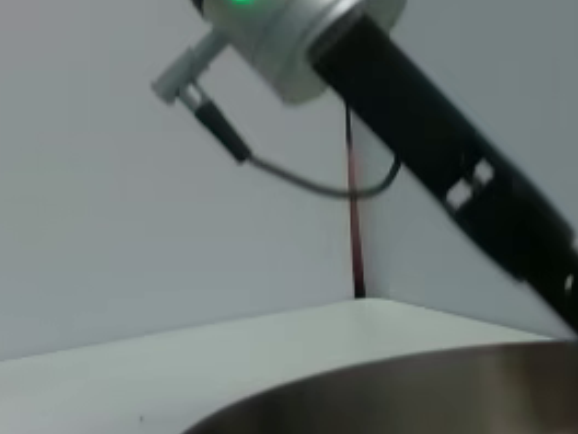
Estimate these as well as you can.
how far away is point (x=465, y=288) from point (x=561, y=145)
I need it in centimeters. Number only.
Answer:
15.0
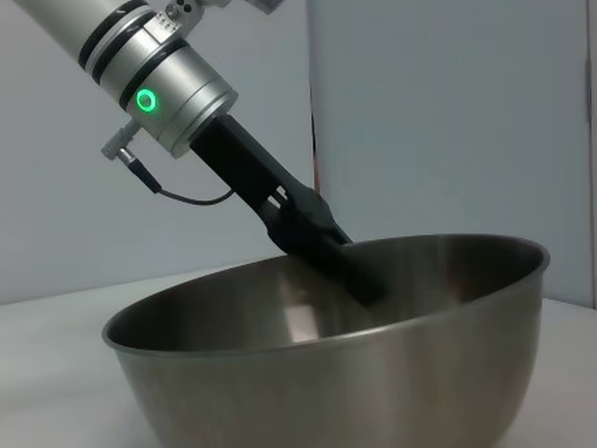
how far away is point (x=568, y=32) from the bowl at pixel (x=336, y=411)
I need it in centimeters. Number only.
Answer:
45.0
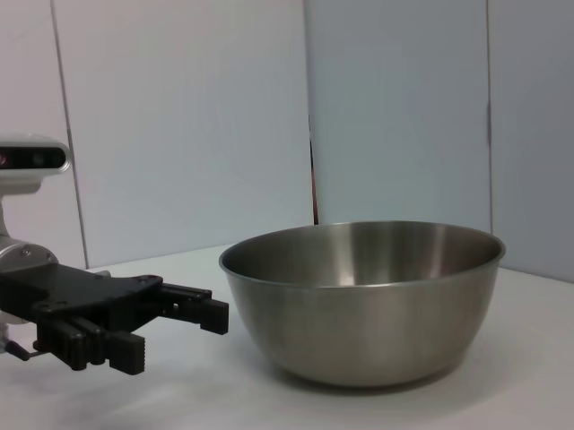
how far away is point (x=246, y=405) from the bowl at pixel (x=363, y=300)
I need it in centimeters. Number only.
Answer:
11.8
